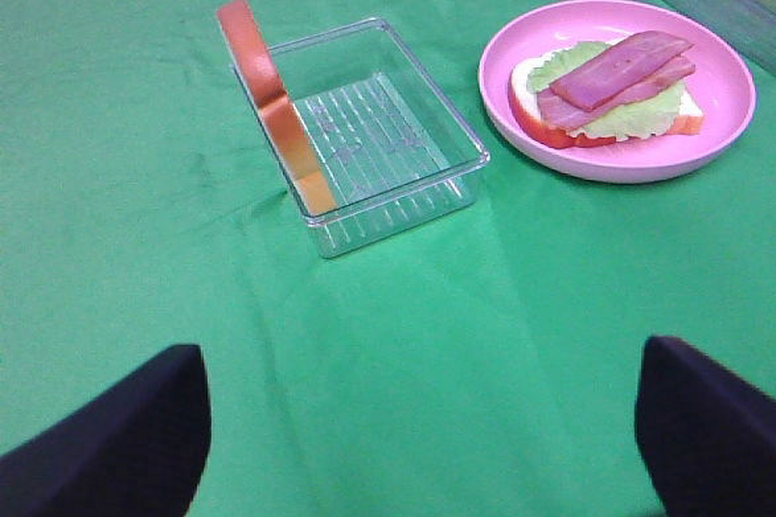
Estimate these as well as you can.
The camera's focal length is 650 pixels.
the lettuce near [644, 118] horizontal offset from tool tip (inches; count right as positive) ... 6.8
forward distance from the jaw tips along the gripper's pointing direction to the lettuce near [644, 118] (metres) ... 0.382
